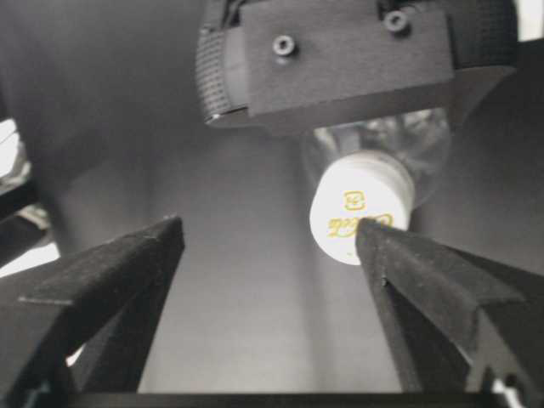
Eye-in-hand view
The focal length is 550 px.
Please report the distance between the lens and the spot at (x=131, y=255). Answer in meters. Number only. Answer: 0.116
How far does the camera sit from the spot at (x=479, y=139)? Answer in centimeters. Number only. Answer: 30.8
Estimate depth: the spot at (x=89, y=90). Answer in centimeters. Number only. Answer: 36.8
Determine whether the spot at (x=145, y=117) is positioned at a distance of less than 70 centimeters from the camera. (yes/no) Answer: yes
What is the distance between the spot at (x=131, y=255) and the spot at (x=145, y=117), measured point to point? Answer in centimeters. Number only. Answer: 26.3
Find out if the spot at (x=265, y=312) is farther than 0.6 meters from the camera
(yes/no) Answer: no
